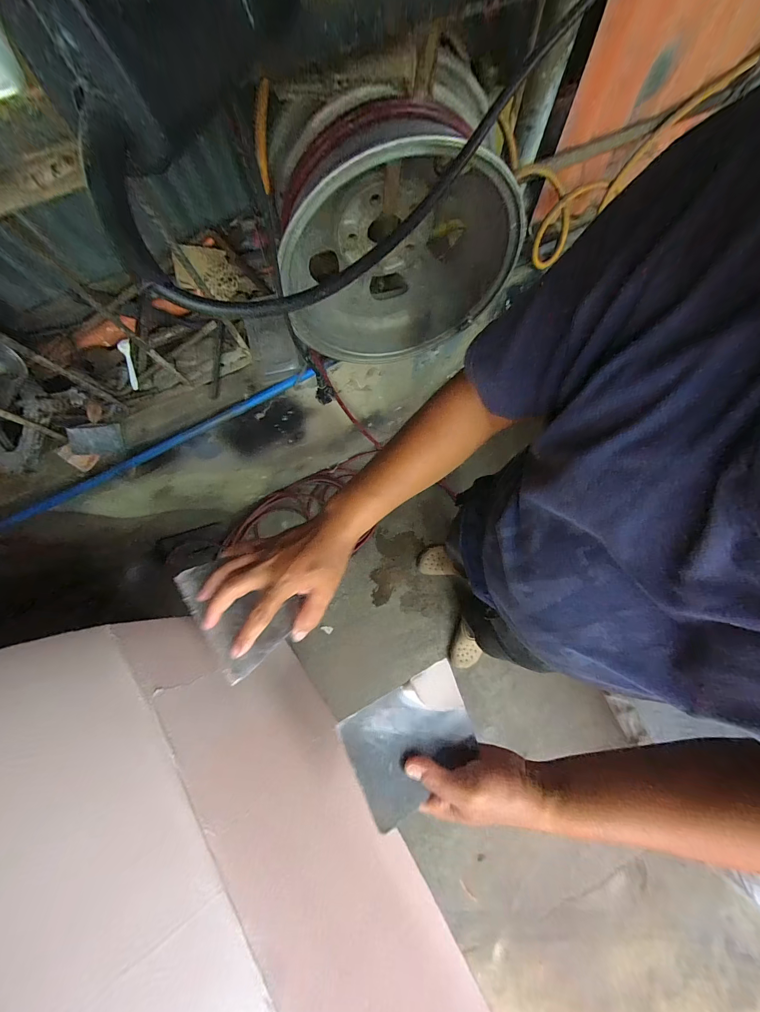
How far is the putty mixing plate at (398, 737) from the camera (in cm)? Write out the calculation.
Edge pixels: (357, 780), (467, 711)
Physical span ≈ 13.3 cm
Apparent span = √((467 − 357)² + (780 − 711)²) = 130 px
Focal length ≈ 340 px
Distance from the camera = focal length × physical span / apparent span = 340 × 13.3 / 130 = 34.8 cm
